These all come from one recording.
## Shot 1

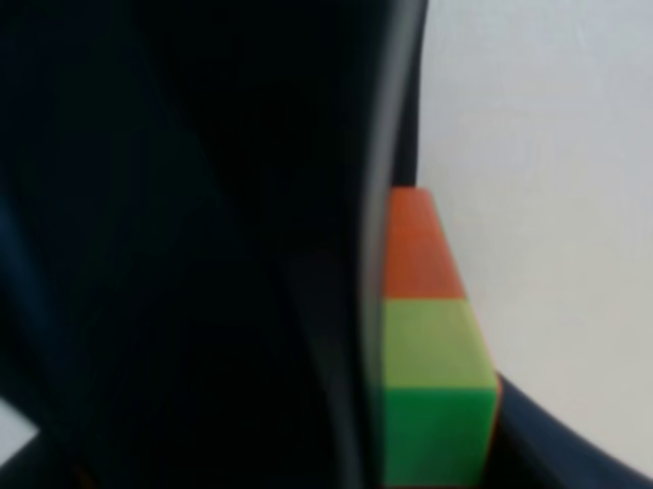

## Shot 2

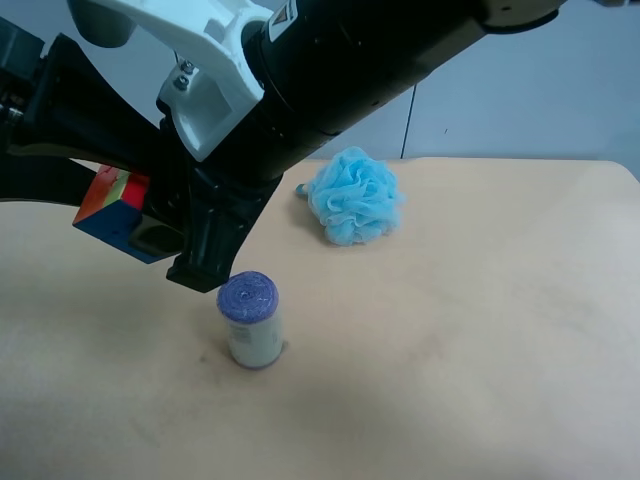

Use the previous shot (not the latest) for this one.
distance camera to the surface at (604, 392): 0.396 metres.
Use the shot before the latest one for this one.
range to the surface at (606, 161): 0.492 metres.
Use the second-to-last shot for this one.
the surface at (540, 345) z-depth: 0.419 metres.
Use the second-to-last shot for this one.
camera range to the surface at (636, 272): 0.445 metres.
